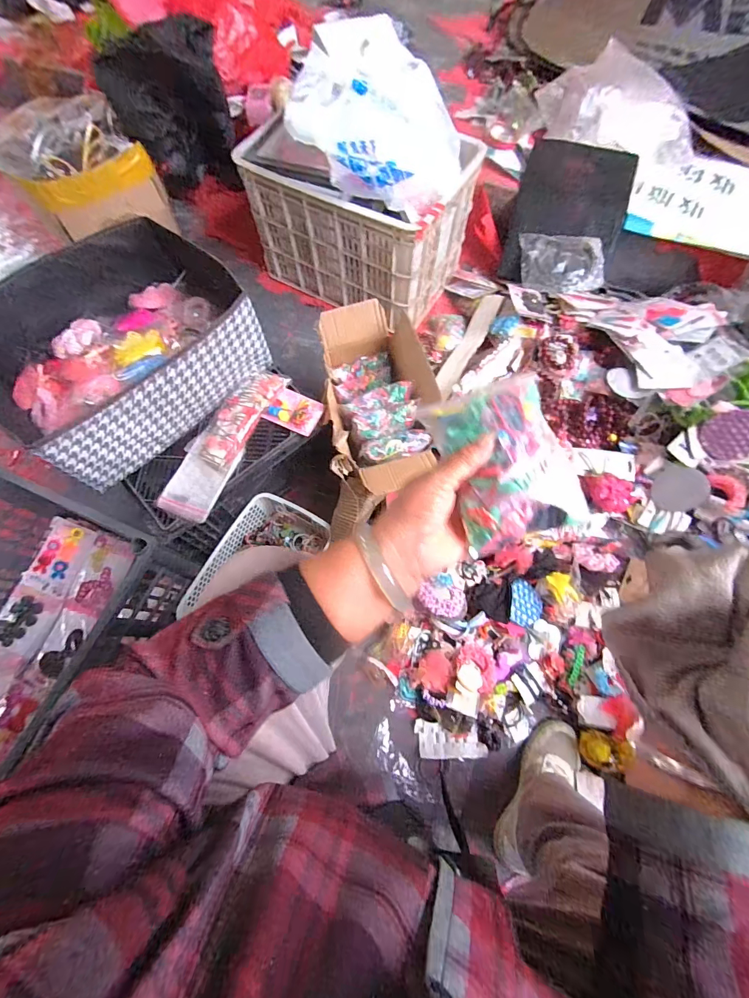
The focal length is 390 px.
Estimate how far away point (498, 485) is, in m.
0.29
